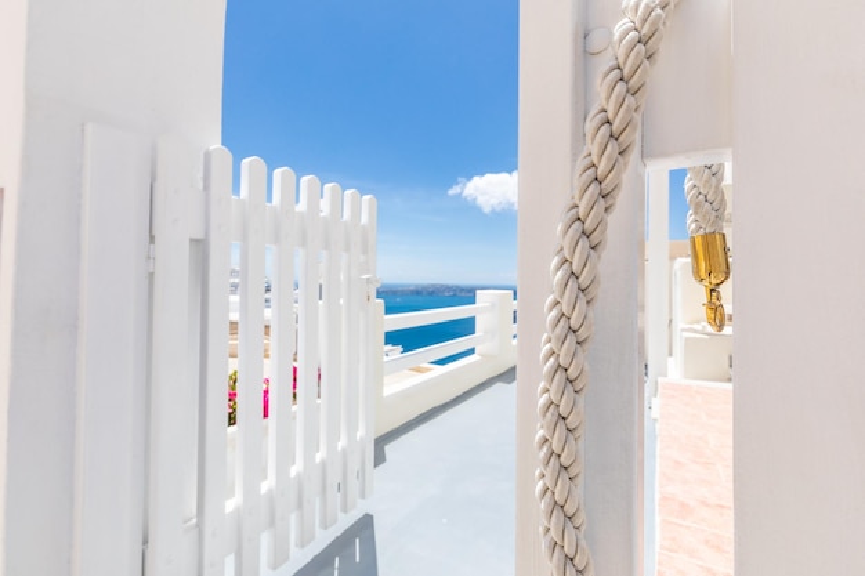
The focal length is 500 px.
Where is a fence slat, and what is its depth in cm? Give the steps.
Position in the image: (282, 368)
Endpoints: (274, 569), (285, 169)
Apparent size = √((285 − 274)² + (569 − 169)²) = 400 px
Actual size ≈ 98.0 cm
Distance = focal length × actual size ÷ apparent size = 500 × 98.0 ÷ 400 = 122.5 cm
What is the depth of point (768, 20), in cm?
49.8
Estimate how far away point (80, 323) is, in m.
0.86
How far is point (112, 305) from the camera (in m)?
0.89
